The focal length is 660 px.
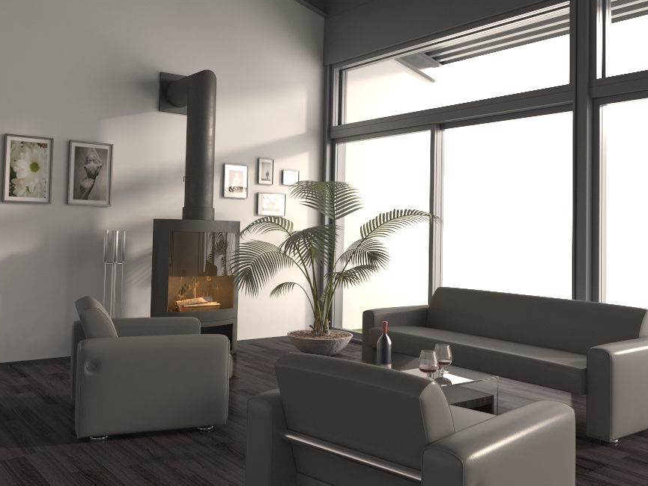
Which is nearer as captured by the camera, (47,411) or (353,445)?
(353,445)

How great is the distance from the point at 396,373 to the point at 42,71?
482 centimetres

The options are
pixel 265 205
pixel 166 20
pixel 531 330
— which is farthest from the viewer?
pixel 265 205

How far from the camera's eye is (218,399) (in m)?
3.85

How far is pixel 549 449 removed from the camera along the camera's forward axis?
7.67 ft

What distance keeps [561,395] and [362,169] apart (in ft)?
12.6

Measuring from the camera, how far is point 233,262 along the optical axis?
578cm

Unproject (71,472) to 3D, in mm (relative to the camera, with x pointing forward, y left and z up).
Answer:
(3167, 1194, -1080)

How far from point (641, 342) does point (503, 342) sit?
941mm

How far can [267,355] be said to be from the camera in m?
6.16

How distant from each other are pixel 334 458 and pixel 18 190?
430cm

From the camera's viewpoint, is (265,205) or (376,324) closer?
(376,324)

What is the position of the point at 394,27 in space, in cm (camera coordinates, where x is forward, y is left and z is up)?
(662, -71, 220)

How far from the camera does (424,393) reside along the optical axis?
2048 millimetres

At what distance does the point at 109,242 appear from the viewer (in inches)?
240

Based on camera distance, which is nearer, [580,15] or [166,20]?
[580,15]

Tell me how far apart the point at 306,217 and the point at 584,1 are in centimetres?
365

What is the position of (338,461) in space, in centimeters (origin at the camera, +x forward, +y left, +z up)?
(238, -5, -77)

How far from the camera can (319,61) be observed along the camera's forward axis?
7.52 meters

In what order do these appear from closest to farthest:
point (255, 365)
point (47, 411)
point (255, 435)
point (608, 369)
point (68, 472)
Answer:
point (255, 435) < point (68, 472) < point (608, 369) < point (47, 411) < point (255, 365)

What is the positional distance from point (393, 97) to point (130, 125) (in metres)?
3.49

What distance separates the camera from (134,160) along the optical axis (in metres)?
6.20

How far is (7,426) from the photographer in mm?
3832
